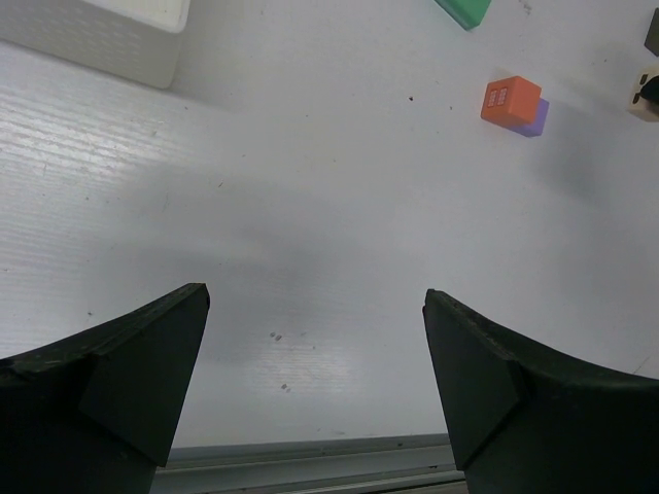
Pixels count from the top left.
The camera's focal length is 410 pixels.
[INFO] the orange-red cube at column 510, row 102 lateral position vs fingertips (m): right 0.143
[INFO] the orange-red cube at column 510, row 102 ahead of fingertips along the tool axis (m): 0.202
